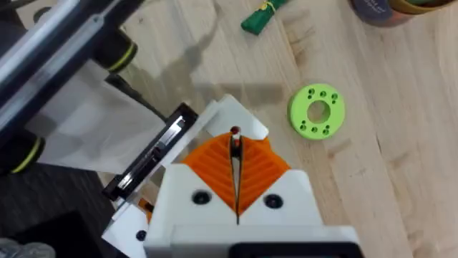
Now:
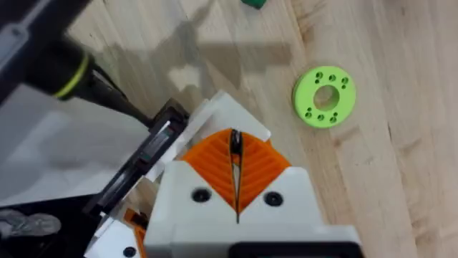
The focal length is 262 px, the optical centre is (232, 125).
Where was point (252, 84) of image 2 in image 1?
[252, 100]
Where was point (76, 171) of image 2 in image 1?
[110, 146]
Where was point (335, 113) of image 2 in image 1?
[328, 126]
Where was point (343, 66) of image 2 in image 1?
[332, 84]
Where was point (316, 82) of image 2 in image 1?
[309, 97]
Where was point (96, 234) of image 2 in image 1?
[113, 218]
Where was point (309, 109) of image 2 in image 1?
[303, 122]
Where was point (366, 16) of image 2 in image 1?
[350, 42]
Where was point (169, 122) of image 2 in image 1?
[181, 116]
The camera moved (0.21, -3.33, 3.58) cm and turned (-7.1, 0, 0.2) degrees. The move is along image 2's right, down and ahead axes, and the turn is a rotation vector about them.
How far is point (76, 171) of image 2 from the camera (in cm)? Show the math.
Same point in image 1: (110, 146)
Lens distortion: small
Without the rotation = (110, 146) rotated by (7.1, 0, -0.2) degrees = (110, 114)
Shift in y = 114 - 171 = -57 px
Pixels from centre = 114 - 125 = -11 px
Depth = (focal length · move down - pixels from centre · move ahead) / shift = (262 · (-3.33) - (-11) · 3.58) / (-57) = (-872.46 - (-39.38)) / (-57) = -833.08 / (-57) = 14.6 cm
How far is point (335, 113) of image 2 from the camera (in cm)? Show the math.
Same point in image 1: (328, 126)
Lens distortion: small
Without the rotation = (328, 126) rotated by (7.1, 0, -0.2) degrees = (329, 93)
Shift in y = 93 - 113 = -20 px
Pixels from centre = 93 - 125 = -32 px
Depth = (focal length · move down - pixels from centre · move ahead) / shift = (262 · (-3.33) - (-32) · 3.58) / (-20) = (-872.46 - (-114.56)) / (-20) = -757.9 / (-20) = 37.9 cm
